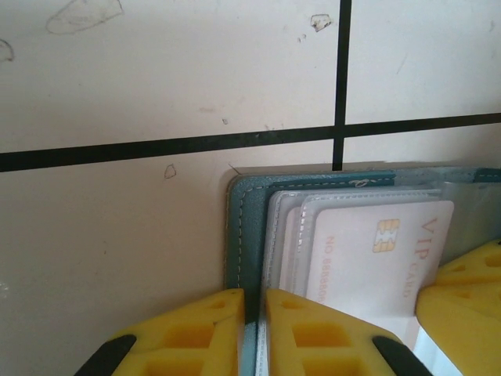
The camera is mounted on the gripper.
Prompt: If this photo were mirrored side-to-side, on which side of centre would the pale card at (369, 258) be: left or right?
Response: Left

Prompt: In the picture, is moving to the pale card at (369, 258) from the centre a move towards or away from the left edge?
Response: Away from

